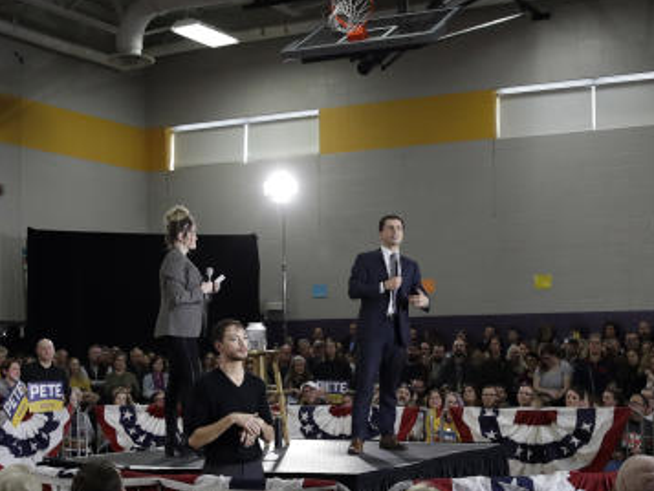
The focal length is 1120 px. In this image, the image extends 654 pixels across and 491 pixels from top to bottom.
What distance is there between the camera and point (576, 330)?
1490 cm

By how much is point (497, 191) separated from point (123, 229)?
6.51 m

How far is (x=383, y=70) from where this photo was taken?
17404mm

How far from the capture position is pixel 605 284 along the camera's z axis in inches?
603

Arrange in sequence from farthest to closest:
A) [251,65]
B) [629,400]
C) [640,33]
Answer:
[251,65] → [640,33] → [629,400]

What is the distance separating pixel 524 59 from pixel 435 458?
406 inches

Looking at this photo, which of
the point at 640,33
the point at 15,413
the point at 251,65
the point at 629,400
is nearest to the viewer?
the point at 15,413

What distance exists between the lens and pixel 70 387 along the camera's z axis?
13432 mm

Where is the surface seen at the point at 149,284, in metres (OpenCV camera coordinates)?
(-2.63, 0.61, 16.96)

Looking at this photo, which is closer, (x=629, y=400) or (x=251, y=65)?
(x=629, y=400)

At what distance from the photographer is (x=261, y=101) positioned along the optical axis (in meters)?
18.4

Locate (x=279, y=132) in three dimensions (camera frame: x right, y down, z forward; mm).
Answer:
(-744, -1786, 18516)

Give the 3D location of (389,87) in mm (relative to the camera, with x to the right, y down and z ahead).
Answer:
(964, -2373, 17338)

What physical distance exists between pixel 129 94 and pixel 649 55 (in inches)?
343

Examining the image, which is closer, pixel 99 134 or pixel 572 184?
pixel 572 184

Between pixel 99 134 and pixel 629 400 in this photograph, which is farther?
pixel 99 134

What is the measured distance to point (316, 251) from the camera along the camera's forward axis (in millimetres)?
17658

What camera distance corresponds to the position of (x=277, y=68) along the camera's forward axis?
1834 centimetres

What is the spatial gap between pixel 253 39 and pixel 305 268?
3655 millimetres

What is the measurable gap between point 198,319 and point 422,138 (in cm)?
1010

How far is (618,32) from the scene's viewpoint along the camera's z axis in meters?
15.6

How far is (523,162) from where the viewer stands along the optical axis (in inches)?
634

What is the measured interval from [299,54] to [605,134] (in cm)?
478
